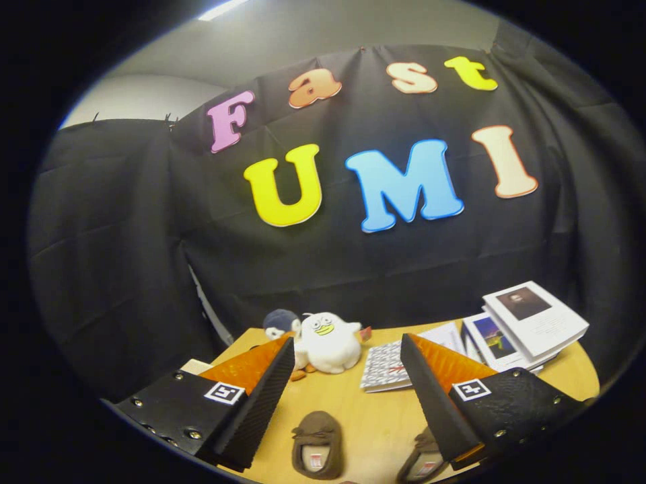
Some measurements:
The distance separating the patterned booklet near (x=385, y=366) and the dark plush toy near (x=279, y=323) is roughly 0.28 metres.
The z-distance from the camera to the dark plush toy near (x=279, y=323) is 0.50 metres.
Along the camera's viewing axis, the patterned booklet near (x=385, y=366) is 0.41 metres out.
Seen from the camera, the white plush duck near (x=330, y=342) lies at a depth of 0.49 metres.
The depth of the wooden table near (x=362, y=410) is 0.33 metres.
